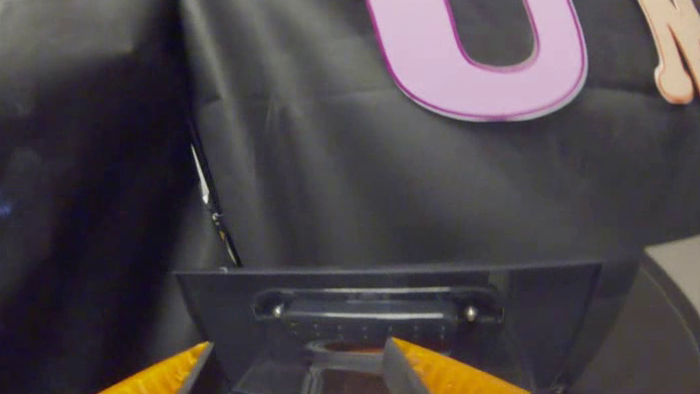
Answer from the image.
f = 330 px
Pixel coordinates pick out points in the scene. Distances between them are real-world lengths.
### how far away is the spot at (233, 223) from the spot at (288, 245)
8.6 cm.

### how far away is the spot at (173, 143) from the spot at (43, 239)
21.2 cm.

### how far away is the spot at (241, 68) from the spot at (212, 47)
5.1 cm.

### between the spot at (43, 239) and the spot at (241, 68) which is further from camera
The spot at (241, 68).

### Taking the spot at (173, 143) as the closer one, how much farther is the spot at (288, 245)?
8.9 cm.

